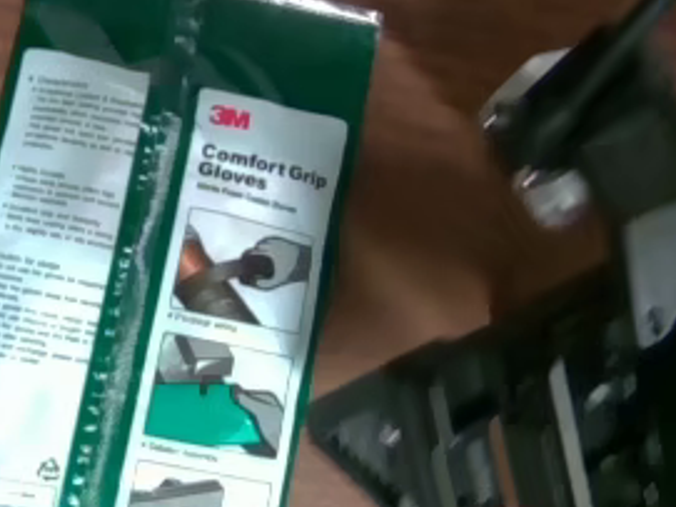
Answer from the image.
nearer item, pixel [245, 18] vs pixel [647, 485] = pixel [647, 485]
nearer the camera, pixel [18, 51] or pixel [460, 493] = pixel [460, 493]
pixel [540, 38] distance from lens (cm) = 36.7
